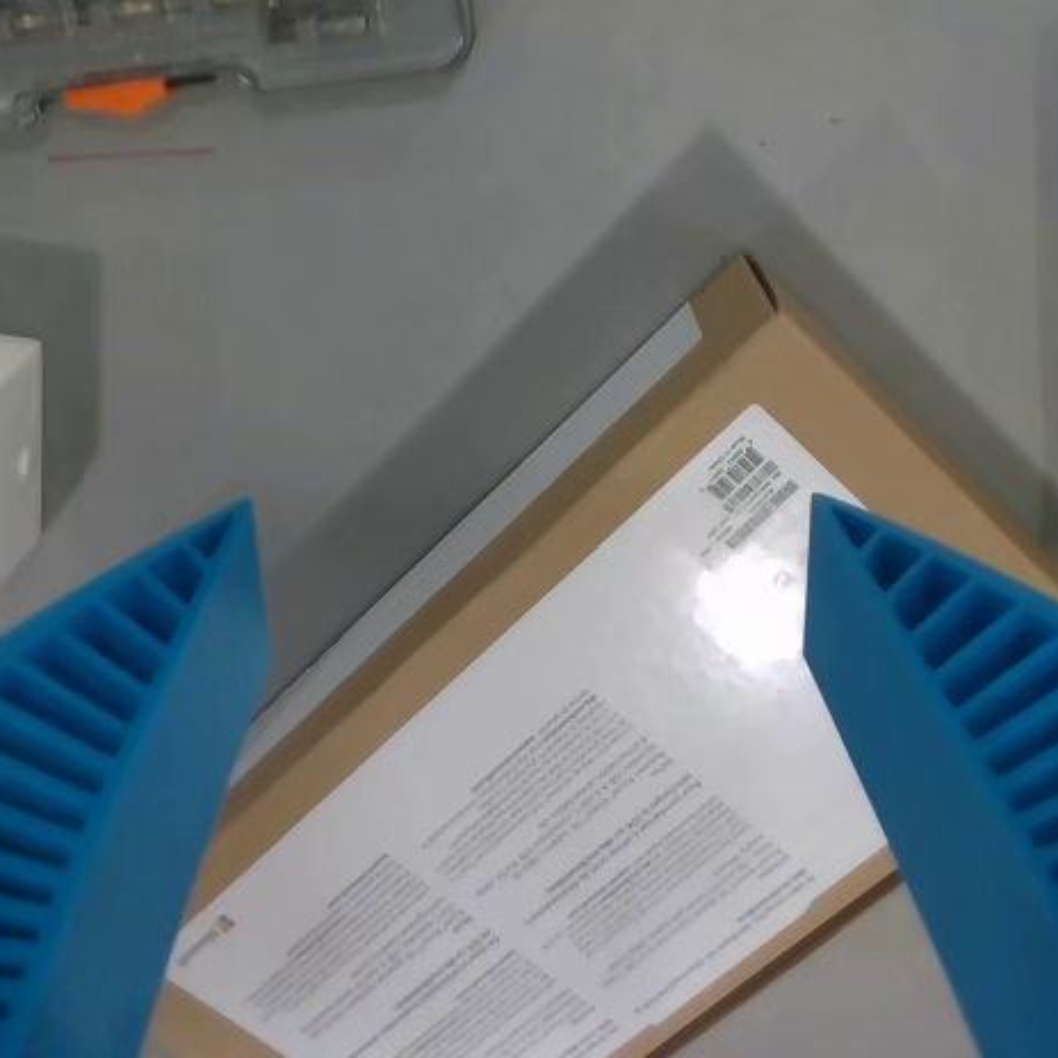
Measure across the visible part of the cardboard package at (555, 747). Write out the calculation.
Physical span ≈ 15.3 cm
Edge pixels: (415, 616), (778, 956)
Span in the image = √((778 - 415)² + (956 - 616)²) = 497 px
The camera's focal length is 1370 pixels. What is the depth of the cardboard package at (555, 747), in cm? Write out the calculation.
Depth = focal length · physical span / span in the image = 1370 · 15.3 / 497 = 42.2 cm
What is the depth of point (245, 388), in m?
0.403
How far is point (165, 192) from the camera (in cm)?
37.9
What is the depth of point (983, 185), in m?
0.381
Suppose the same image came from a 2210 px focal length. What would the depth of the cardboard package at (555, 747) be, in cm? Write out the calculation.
Depth = focal length · physical span / span in the image = 2210 · 15.3 / 497 = 68.0 cm
